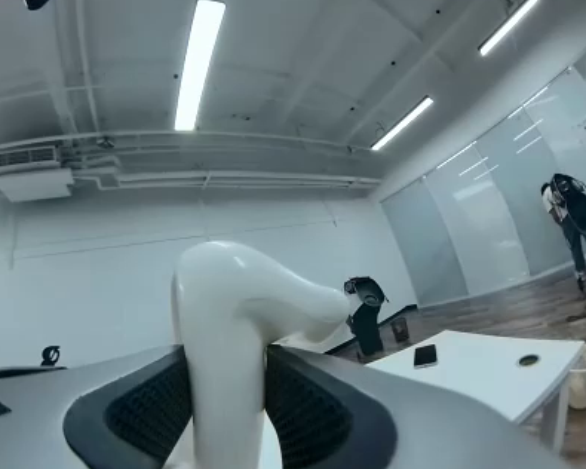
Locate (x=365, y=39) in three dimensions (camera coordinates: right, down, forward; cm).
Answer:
(114.5, -261.5, 254.4)

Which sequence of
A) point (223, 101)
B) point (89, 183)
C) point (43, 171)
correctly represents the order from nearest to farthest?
point (43, 171) < point (89, 183) < point (223, 101)

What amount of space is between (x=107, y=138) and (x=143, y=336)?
219.2 centimetres

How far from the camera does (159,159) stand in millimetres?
2646

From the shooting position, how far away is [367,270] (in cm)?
432.1

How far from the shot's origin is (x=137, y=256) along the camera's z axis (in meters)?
2.29

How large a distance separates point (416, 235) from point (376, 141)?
210.9 centimetres

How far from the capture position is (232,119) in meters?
3.13

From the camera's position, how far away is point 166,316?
7.431ft

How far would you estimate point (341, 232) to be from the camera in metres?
4.34

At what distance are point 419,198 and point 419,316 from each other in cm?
222.9

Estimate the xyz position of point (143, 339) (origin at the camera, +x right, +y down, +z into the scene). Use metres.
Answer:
(-1.636, 1.227, 2.026)

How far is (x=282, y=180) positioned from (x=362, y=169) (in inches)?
96.26

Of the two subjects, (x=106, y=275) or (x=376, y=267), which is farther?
(x=376, y=267)

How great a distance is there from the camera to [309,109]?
352.2 centimetres

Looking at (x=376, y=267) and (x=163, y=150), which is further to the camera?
(x=376, y=267)

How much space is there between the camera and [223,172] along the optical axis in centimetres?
268.9

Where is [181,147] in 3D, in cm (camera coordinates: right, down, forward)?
(-140.4, -115.4, 254.7)

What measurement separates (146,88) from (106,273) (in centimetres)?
228.8

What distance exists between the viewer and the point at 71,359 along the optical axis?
58.40 inches

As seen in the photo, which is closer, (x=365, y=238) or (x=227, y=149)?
(x=227, y=149)

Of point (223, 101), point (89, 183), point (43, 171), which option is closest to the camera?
point (43, 171)

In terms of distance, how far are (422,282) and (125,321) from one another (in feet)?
17.02
